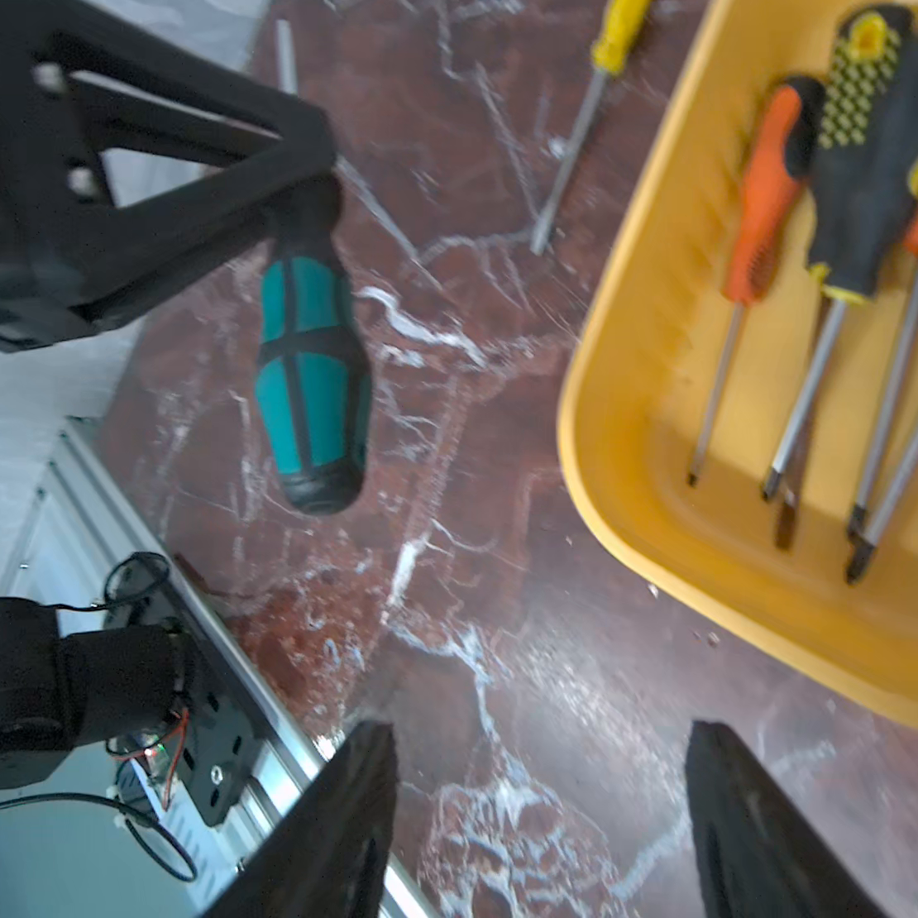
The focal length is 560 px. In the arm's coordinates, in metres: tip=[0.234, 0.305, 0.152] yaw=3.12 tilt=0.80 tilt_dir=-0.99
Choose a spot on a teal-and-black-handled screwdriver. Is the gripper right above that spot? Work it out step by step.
Teal-and-black-handled screwdriver: pixel (313, 373)
Where the gripper would land: (728, 620)
Gap right in the picture ≈ -0.062 m
Gap up in the picture ≈ 0.069 m
Picture right, in the arm's axes = (cos(yaw), sin(yaw)) = (cos(3.12), sin(3.12)) = (-1.000, 0.022)
Picture up, in the arm's axes = (-sin(yaw), cos(yaw)) = (-0.022, -1.000)
Move = gap right · picture right + gap up · picture up = -0.062 · (-1.000, 0.022) + 0.069 · (-0.022, -1.000) = (0.060, -0.070) m
Target = tip + move = (0.234, 0.305) + (0.060, -0.070) = (0.294, 0.235) m
Distance to move = √(0.060² + (-0.070)²) = 0.092 m
Lined up (within 0.02 m)? 0.092 ≥ 0.02, so no
